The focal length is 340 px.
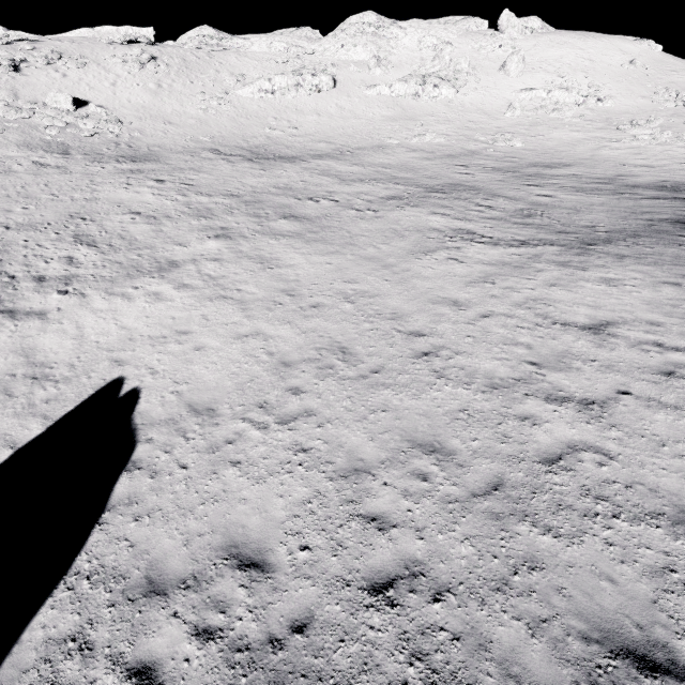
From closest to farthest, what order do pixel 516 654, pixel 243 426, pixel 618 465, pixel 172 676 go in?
pixel 516 654
pixel 172 676
pixel 618 465
pixel 243 426

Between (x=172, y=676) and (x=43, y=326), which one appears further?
(x=43, y=326)

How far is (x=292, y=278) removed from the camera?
1418 centimetres

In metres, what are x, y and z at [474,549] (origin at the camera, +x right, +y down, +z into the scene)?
(2.26, 3.54, 5.86)

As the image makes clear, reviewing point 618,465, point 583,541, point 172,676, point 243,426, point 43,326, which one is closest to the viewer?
point 172,676

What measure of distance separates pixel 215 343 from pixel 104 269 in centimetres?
774

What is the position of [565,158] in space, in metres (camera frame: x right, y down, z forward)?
(20.41, -16.79, 31.33)

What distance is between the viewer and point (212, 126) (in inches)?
1411

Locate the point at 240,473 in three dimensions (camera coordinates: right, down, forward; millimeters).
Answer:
(-2260, 2900, 7574)

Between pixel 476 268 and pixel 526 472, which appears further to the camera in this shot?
pixel 476 268

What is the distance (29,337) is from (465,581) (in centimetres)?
1462

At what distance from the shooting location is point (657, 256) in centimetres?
1294

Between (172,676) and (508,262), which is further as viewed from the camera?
(508,262)

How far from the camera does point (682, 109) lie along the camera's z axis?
3722cm

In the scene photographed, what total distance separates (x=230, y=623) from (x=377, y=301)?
9.73 metres

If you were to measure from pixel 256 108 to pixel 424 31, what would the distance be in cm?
3236

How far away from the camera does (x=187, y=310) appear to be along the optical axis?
42.0 ft

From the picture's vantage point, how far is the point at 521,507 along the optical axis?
6.32 metres

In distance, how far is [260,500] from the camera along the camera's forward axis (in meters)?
7.05

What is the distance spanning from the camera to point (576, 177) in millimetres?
25859

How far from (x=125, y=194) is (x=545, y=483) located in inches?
996

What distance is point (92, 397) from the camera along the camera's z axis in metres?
9.74

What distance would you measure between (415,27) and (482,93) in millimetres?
21231
